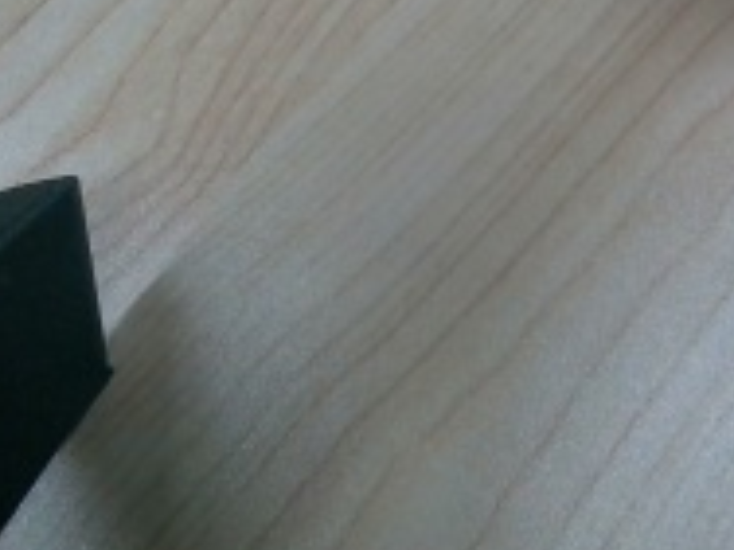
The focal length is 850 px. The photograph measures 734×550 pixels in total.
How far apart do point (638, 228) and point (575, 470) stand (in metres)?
0.030

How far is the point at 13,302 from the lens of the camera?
76 millimetres

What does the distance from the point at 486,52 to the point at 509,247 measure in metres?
0.028

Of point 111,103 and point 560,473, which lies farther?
point 111,103

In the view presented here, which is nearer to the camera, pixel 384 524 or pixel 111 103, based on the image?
pixel 384 524

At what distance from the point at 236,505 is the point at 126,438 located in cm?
1.5

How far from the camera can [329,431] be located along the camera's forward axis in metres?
0.096

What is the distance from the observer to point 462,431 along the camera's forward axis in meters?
0.094

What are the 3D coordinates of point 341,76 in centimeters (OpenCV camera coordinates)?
(-0.3, -2.6, 11.1)

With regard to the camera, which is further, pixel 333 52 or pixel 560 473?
pixel 333 52

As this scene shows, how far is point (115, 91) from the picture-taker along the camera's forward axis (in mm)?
113

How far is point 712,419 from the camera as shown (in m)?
0.092

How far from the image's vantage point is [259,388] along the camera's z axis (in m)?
0.098

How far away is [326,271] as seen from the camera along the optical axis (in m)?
0.102

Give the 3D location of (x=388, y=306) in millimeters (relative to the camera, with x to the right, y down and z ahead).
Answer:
(3, 3, 100)

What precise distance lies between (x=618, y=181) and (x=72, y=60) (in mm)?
74

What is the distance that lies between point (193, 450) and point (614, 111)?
0.065 meters

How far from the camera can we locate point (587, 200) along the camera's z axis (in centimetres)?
10.2

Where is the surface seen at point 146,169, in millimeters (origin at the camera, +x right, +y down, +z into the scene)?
(-27, -13, 108)

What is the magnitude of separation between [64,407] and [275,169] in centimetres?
3.8

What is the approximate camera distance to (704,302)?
0.097 meters
